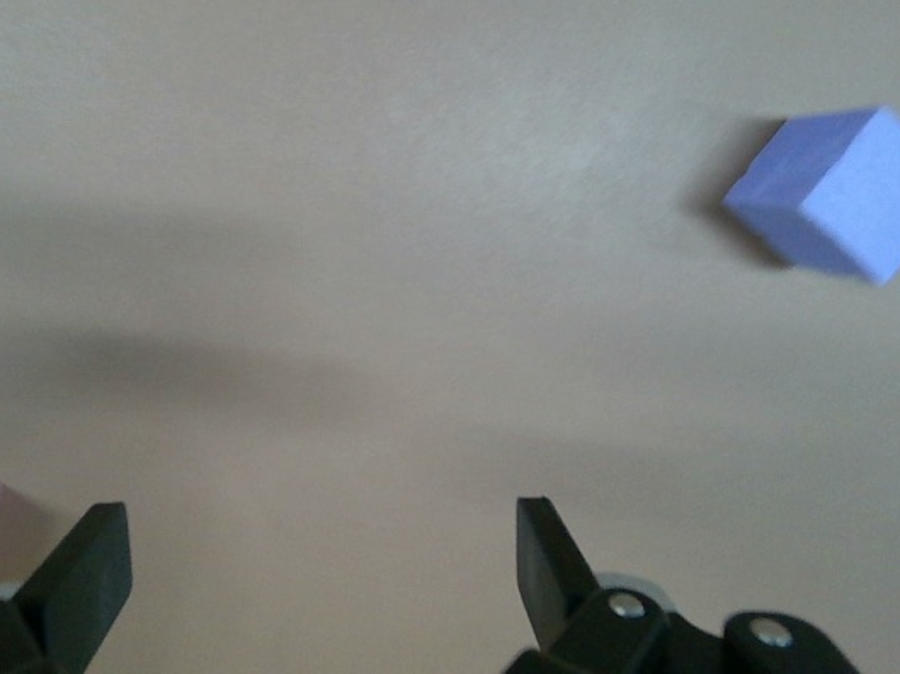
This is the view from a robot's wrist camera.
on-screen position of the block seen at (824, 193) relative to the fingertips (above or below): above
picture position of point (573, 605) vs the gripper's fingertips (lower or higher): lower
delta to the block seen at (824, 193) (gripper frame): right by 22 cm, up by 8 cm, forward by 15 cm
